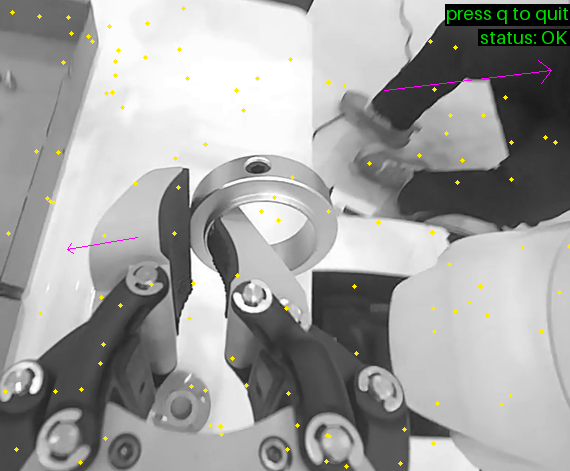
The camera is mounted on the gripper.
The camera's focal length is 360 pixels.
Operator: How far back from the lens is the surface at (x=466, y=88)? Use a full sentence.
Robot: The distance from the camera to the surface at (x=466, y=88) is 165.6 cm.
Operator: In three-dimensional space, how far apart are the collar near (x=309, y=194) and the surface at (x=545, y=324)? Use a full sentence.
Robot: Measured in 3D, the distance from the collar near (x=309, y=194) to the surface at (x=545, y=324) is 27.5 cm.
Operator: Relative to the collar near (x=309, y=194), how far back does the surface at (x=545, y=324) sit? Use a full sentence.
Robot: The camera's distance to the surface at (x=545, y=324) is greater than its distance to the collar near (x=309, y=194) by 18.8 cm.
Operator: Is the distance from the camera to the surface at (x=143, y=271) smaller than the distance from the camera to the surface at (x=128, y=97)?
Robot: yes
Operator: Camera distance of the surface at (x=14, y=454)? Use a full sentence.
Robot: Looking through the camera, the surface at (x=14, y=454) is about 5.6 cm away.
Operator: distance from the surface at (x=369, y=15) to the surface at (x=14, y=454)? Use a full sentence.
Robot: Between the surface at (x=369, y=15) and the surface at (x=14, y=454), the distance is 192.7 cm.
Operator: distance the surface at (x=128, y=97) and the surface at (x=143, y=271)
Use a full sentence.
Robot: A straight line from the surface at (x=128, y=97) to the surface at (x=143, y=271) would be 38.3 cm long.
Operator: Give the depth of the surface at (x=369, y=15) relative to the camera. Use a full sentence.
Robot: The distance from the camera to the surface at (x=369, y=15) is 162.6 cm.
